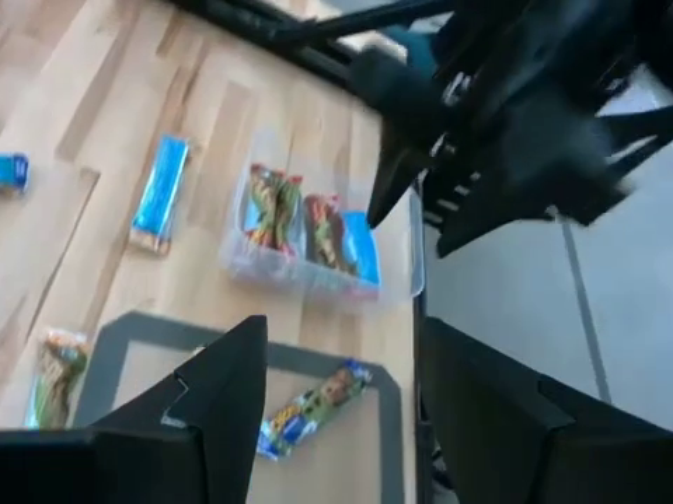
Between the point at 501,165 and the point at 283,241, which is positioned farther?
the point at 283,241

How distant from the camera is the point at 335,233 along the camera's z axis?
48.8 centimetres

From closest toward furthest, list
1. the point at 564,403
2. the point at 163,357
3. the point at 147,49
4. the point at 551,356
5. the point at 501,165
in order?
the point at 564,403 < the point at 501,165 < the point at 163,357 < the point at 147,49 < the point at 551,356

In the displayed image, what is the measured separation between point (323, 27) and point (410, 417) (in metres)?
0.488

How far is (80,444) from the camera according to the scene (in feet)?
0.106

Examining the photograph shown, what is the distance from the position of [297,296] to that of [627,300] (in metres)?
2.409

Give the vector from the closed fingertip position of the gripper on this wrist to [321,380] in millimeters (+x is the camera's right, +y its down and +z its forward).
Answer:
(-16, 104, 327)

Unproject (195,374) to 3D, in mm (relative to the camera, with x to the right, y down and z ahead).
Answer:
(-23, 20, 72)

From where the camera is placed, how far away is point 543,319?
199.3 centimetres

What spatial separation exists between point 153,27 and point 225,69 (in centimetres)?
9.4

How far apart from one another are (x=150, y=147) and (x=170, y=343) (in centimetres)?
20.4

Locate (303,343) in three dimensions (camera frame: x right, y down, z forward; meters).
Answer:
(-0.033, 0.090, 0.444)

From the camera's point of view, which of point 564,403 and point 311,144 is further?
point 311,144

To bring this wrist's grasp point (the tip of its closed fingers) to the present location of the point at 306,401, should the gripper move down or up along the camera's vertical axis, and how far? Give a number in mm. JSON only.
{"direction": "down", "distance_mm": 111}

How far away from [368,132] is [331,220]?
205 millimetres

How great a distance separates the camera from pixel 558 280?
218.7 centimetres

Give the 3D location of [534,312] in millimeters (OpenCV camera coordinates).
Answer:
(836, 259, 1987)

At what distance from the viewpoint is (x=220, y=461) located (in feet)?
0.212

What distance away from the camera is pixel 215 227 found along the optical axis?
44.8cm

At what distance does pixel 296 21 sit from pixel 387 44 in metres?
0.181

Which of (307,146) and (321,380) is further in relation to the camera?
(307,146)

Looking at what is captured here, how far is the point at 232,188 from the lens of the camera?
480mm

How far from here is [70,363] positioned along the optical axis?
312 mm

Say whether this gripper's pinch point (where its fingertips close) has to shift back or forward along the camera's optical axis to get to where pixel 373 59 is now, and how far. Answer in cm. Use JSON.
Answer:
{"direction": "forward", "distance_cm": 15.1}

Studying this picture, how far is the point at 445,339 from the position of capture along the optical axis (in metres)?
0.091

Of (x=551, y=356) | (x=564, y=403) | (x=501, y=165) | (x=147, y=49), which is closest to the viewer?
(x=564, y=403)

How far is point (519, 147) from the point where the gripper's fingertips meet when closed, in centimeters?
19.2
